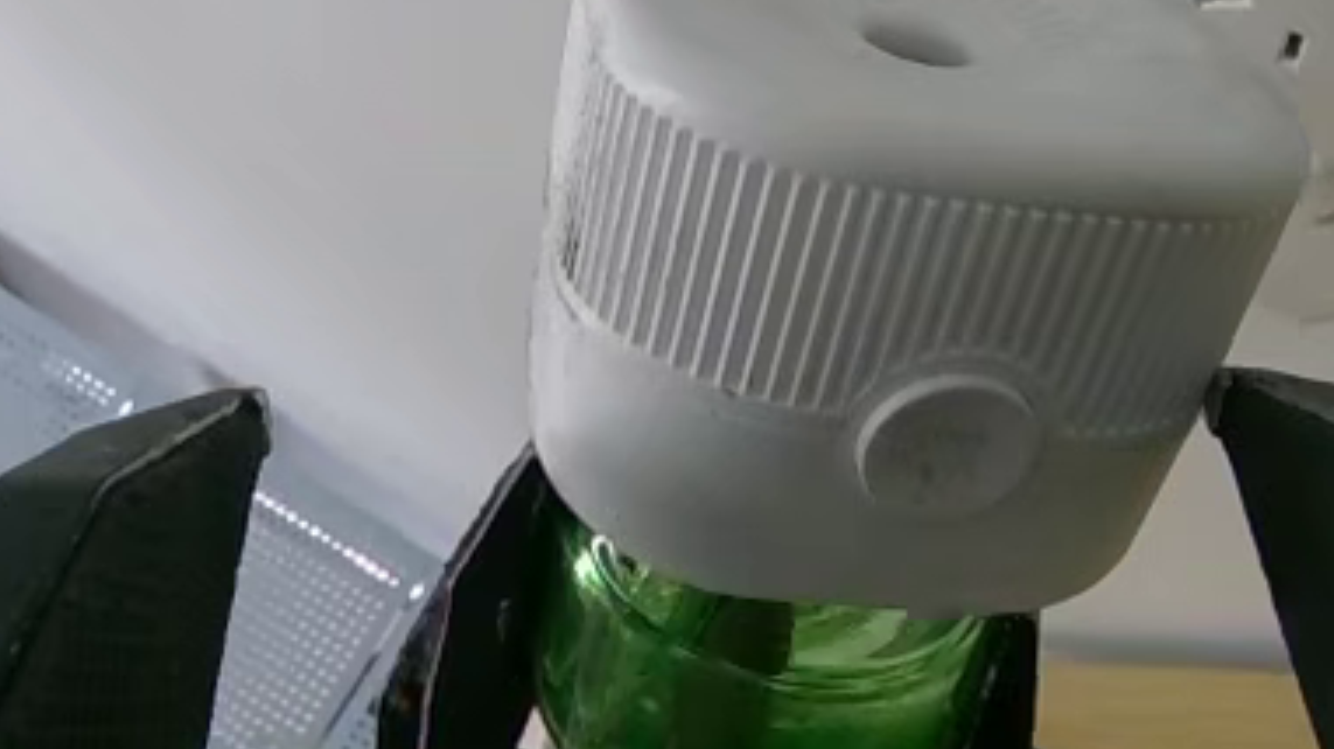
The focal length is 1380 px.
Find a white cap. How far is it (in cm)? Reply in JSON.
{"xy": [919, 194], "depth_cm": 8.0}
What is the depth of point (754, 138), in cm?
8.0
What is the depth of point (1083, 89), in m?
0.09
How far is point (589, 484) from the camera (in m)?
0.10
